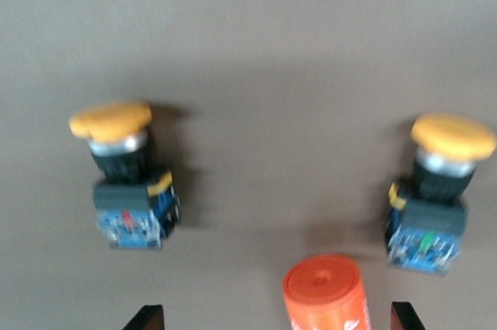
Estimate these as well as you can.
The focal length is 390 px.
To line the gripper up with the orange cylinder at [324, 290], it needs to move 21 millimeters to the right.
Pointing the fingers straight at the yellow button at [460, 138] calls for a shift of 82 millimeters to the right and 74 millimeters up.
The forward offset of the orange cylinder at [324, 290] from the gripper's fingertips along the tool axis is 45 millimeters.
